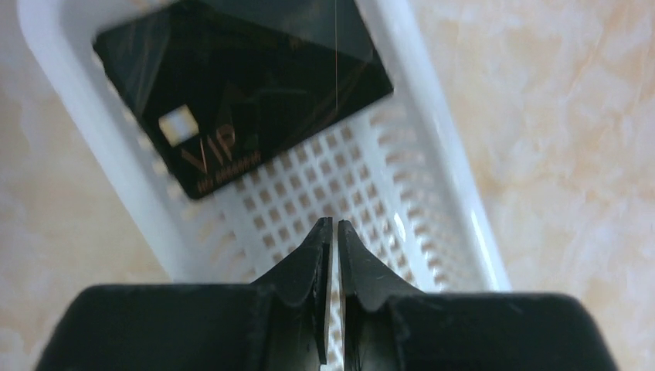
**Range to the spot at (159, 49)?
(a) 11.6 inches
(b) 7.1 inches
(c) 4.3 inches**
c

**Please tell me the depth of the spot at (308, 168) as seen from the camera.
(a) 5.8 inches
(b) 2.9 inches**
a

**How far back from the lens is the spot at (114, 184)?
(a) 3.9 inches
(b) 5.7 inches
(c) 8.2 inches**
a

**Distance of the spot at (622, 196) from the lens?
(a) 4.4 inches
(b) 7.4 inches
(c) 1.5 inches
(d) 2.6 inches**
b

**Would you say the spot at (555, 346) sits under 0.7 inches away from the camera?
(a) No
(b) Yes**
a

**What distance is the spot at (174, 275) from the camera at?
(a) 8.6 inches
(b) 35.9 inches
(c) 4.2 inches
(d) 17.6 inches**
c

**Range to the spot at (312, 253)?
(a) 6.0 inches
(b) 3.9 inches
(c) 1.7 inches
(d) 2.6 inches**
b

